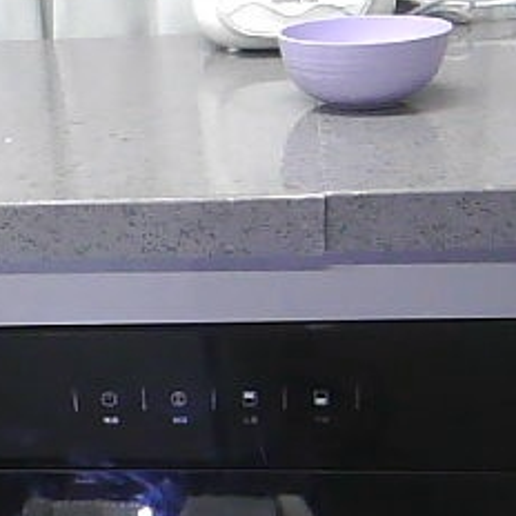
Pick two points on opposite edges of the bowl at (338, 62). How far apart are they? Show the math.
Real size: about 11.5 cm
Opposite edges: (283, 62), (439, 62)
Apparent size = 439 - 283 = 156 px
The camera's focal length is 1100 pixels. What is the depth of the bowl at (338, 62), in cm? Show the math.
Depth = focal length * real size / apparent size = 1100 * 11.5 / 156 = 81.1 cm
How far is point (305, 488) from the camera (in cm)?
75.4
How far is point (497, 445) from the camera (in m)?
0.73
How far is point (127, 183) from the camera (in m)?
0.71
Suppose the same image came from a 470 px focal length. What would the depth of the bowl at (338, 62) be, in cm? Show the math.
Depth = focal length * real size / apparent size = 470 * 11.5 / 156 = 34.6 cm
